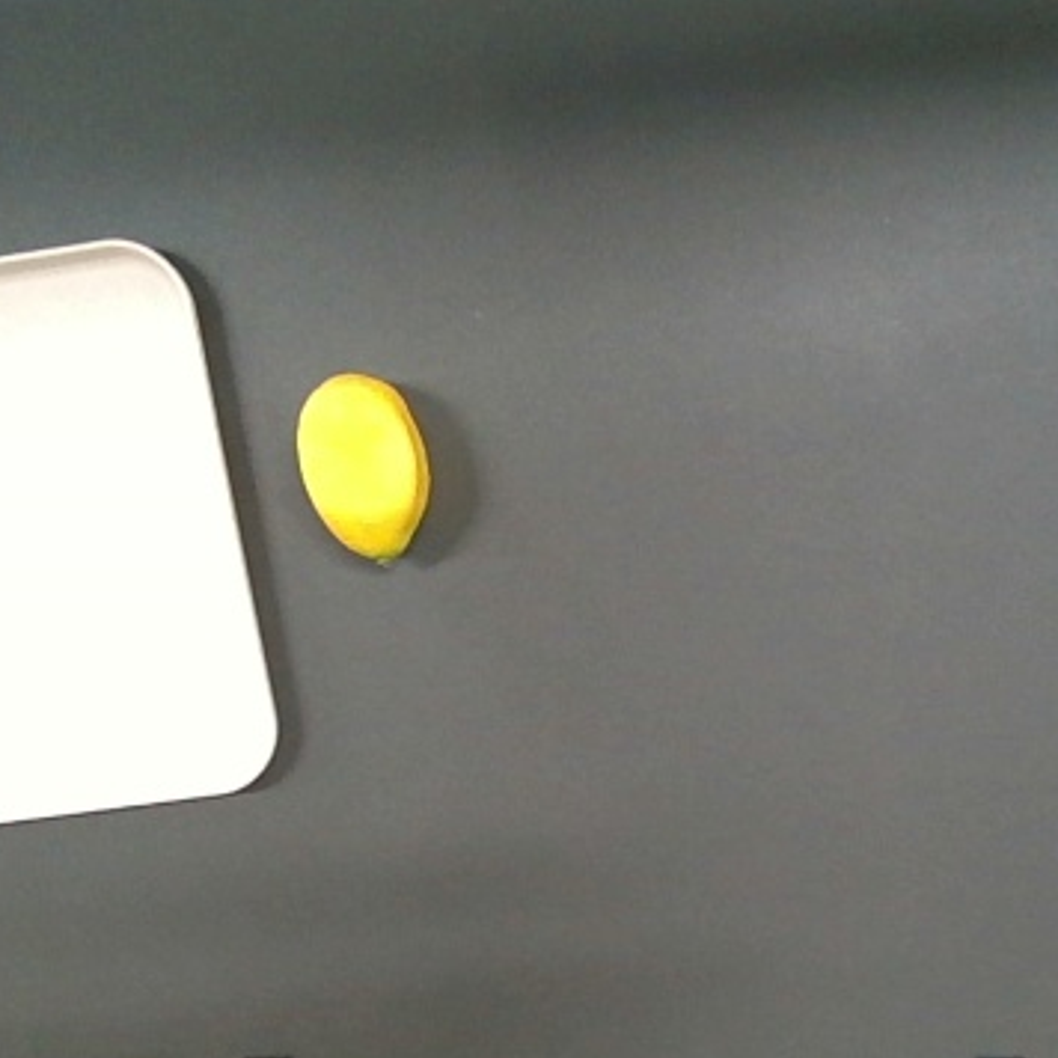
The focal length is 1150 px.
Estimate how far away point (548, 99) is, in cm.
53.0
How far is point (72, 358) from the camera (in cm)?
54.8
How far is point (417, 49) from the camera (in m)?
0.527
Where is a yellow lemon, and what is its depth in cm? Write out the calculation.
Position in the image: (361, 447)
Endpoints: (336, 379), (395, 557)
Apparent size = √((395 - 336)² + (557 - 379)²) = 188 px
Real size ≈ 8.4 cm
Distance = focal length × real size / apparent size = 1150 × 8.4 / 188 = 51.4 cm
